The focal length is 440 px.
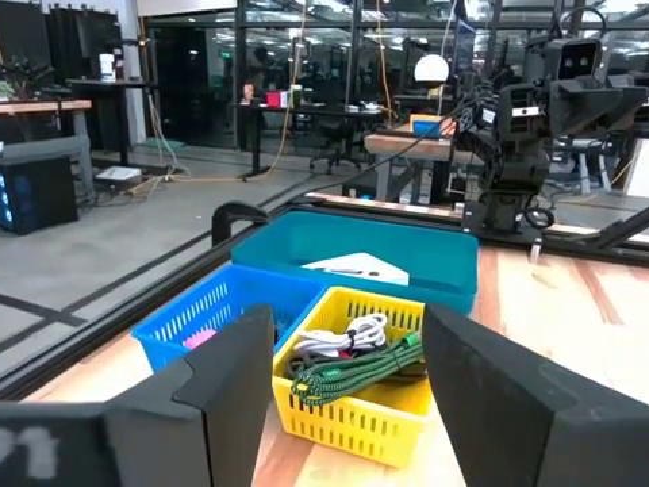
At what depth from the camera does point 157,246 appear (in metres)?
2.95

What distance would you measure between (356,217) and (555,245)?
325 millimetres

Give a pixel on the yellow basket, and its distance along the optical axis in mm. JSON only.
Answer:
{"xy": [344, 405], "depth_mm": 277}

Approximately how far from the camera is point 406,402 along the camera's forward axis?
0.35 m

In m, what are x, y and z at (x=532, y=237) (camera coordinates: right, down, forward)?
(0.331, -0.010, 0.706)

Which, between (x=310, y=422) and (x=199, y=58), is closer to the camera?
(x=310, y=422)

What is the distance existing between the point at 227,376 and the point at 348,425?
0.785 ft

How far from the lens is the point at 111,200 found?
12.771ft

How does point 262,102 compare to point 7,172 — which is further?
point 262,102

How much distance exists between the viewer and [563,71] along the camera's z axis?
534 mm

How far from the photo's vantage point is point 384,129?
2.25 meters

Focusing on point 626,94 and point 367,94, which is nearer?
point 626,94

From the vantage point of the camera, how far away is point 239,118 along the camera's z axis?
519.0 centimetres

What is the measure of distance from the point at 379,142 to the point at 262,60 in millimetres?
3291

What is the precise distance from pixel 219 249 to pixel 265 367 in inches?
21.05

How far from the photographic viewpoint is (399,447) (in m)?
0.28

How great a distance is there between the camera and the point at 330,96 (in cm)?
475.1

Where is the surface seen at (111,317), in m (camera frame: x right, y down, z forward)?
(-0.210, 0.073, 0.424)
